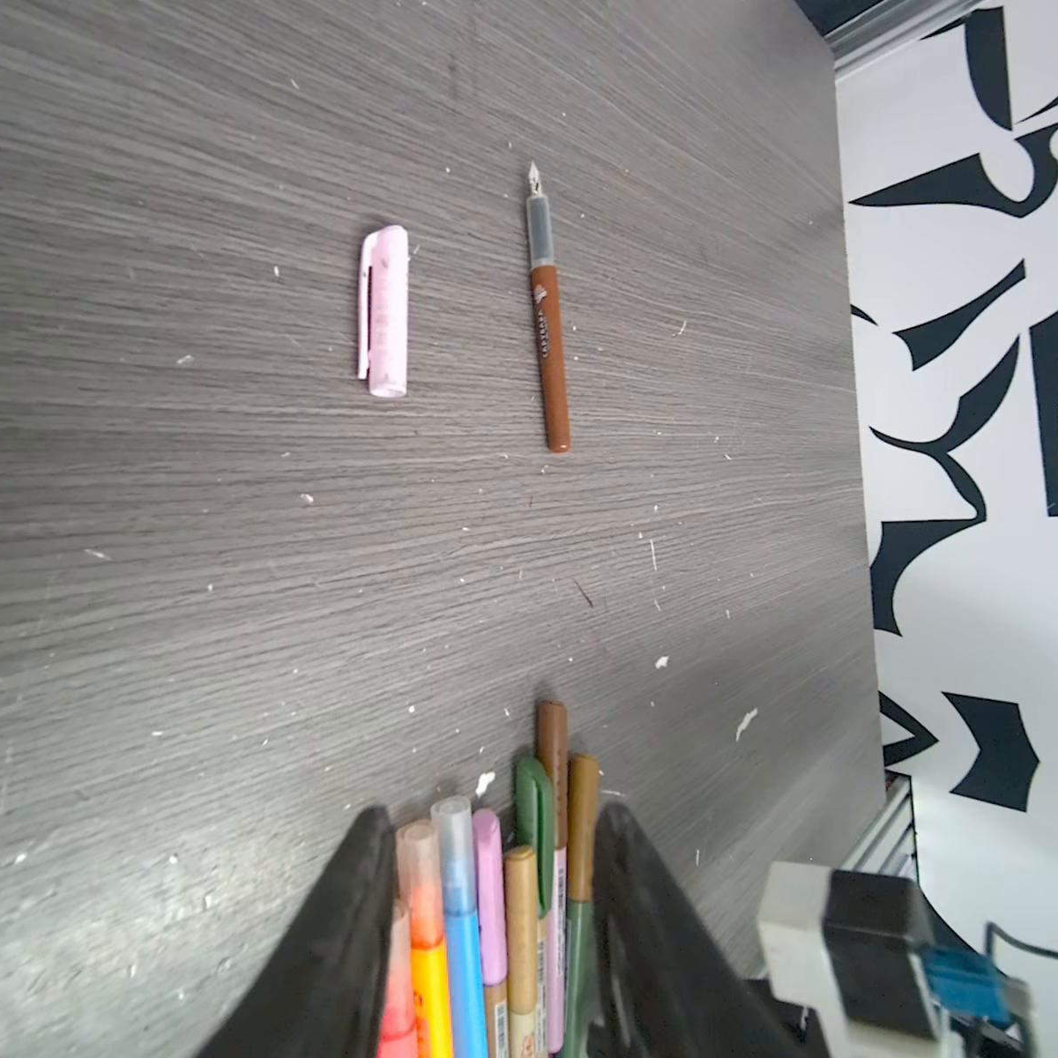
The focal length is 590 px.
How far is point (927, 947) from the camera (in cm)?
17.6
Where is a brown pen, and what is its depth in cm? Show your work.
Location: (541, 248)
Edges: (534, 163), (559, 452)
Span in pixels = sqrt((559 - 534)^2 + (452 - 163)^2) = 290 px
Physical span ≈ 13.0 cm
Depth = focal length * physical span / span in pixels = 590 * 13.0 / 290 = 26.4 cm
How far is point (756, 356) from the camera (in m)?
0.442
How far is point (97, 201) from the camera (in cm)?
16.3
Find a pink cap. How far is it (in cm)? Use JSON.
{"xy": [488, 835], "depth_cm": 23.0}
